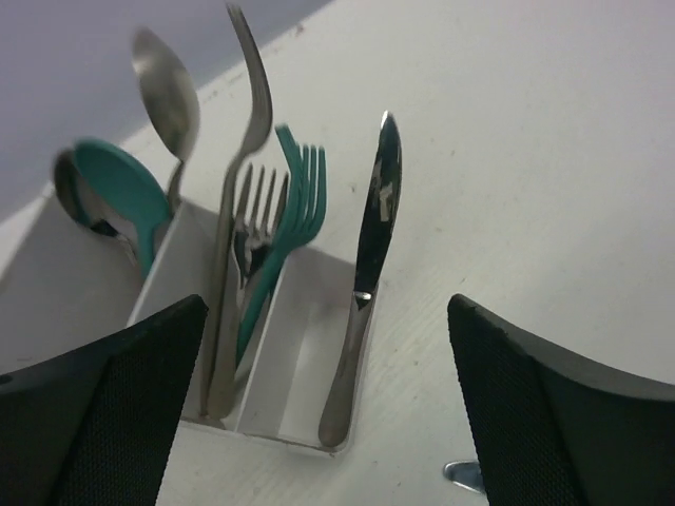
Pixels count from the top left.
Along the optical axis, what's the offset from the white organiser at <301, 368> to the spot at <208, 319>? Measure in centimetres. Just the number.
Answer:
-5.2
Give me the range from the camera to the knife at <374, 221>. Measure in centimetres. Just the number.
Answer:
20.3
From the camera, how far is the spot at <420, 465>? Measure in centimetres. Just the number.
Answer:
24.3
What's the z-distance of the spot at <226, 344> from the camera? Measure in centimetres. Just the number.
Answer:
20.8
